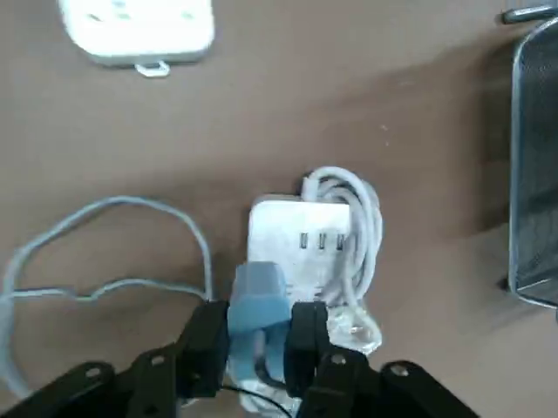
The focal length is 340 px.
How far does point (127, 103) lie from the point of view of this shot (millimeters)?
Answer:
225 millimetres or so.
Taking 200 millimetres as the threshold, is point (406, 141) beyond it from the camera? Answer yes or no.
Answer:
yes
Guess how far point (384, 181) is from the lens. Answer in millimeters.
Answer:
Close to 304 millimetres.
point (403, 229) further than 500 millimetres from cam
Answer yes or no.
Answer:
no
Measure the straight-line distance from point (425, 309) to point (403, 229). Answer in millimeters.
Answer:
100 millimetres
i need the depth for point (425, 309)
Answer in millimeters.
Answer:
I'd estimate 357 millimetres.
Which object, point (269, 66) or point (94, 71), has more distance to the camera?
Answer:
Point (269, 66) lies farther out.
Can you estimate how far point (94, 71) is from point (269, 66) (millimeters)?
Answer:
Looks like 118 millimetres.
